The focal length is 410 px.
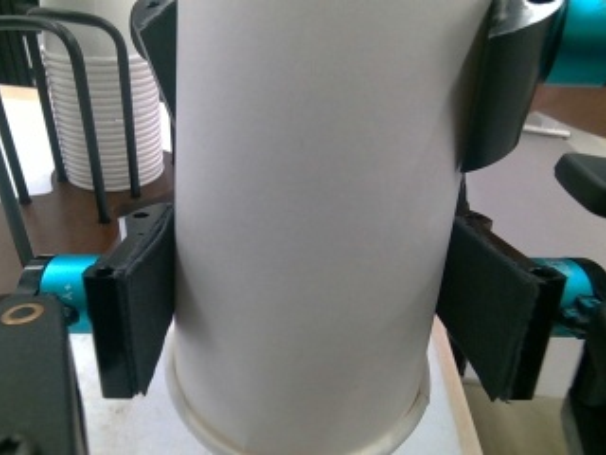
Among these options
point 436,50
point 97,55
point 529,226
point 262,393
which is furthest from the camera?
point 529,226

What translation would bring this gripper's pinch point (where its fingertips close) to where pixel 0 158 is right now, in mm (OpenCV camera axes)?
(-134, -39, 58)

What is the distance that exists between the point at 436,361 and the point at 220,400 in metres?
0.162

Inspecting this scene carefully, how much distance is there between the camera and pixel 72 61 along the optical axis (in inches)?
8.28

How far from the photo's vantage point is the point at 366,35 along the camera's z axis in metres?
0.056

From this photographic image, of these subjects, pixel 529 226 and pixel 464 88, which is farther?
pixel 529 226

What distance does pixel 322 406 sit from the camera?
0.080 meters

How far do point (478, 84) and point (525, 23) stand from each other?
1.3 centimetres

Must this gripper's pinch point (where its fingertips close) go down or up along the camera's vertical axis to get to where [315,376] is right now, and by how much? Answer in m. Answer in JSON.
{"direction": "down", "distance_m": 0.020}

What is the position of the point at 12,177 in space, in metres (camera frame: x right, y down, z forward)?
(-0.196, -0.034, 0.259)

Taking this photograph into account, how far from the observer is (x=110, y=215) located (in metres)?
0.268

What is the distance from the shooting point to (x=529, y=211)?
158.9 cm

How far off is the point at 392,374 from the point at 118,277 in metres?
0.056

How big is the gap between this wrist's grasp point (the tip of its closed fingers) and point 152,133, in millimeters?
230

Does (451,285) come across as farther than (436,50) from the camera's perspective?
Yes

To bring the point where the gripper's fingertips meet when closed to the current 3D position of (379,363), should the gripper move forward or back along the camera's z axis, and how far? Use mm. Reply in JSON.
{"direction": "back", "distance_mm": 33}

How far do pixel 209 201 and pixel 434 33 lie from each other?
4.4 cm

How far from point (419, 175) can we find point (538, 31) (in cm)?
2.8

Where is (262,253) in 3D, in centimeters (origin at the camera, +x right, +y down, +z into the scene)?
(-0.7, 0.4, 7.0)

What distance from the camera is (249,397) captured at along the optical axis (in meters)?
0.081

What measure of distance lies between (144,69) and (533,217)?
62.49 inches

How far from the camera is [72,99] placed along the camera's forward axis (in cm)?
25.5

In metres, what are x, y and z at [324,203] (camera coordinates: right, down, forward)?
(0.003, -0.004, 0.066)

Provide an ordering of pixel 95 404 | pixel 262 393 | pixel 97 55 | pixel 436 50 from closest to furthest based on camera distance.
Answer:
pixel 436 50, pixel 262 393, pixel 95 404, pixel 97 55

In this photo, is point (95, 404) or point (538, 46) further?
point (95, 404)

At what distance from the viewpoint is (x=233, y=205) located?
0.228 feet

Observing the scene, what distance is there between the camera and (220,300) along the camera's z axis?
0.255 ft
